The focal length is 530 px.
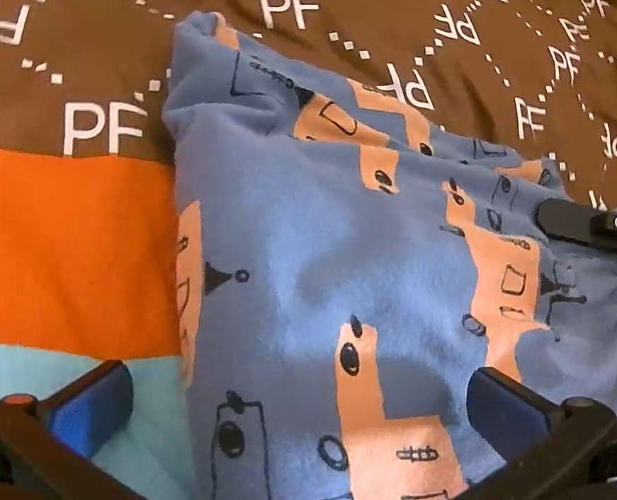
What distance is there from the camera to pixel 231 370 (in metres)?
0.125

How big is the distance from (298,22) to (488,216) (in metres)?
0.134

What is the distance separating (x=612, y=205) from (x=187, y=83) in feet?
0.904

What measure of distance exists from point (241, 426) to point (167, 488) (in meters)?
0.026

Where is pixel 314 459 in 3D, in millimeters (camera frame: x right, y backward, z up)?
(2, -120, -50)

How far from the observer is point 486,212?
0.206 m

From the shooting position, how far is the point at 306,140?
0.188 metres

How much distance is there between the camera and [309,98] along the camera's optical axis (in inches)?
7.56

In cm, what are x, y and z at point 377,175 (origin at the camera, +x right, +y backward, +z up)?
(2.4, -18.6, 2.7)

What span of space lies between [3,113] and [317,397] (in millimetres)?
140

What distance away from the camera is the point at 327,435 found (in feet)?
0.408

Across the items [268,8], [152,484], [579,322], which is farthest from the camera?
[268,8]

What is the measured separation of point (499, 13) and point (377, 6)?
99 mm

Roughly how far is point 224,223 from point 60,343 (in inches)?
2.24

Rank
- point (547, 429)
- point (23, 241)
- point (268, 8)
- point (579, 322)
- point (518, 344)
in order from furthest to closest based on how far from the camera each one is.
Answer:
point (268, 8) → point (579, 322) → point (518, 344) → point (23, 241) → point (547, 429)

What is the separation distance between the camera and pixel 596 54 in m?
0.346

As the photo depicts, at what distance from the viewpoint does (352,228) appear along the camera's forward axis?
0.516 feet

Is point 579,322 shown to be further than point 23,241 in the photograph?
Yes

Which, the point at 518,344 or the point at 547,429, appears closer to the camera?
the point at 547,429

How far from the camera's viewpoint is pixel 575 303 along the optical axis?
0.633 feet

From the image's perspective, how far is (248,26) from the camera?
0.798 feet

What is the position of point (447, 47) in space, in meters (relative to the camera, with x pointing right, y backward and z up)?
(0.076, -0.265, 0.110)
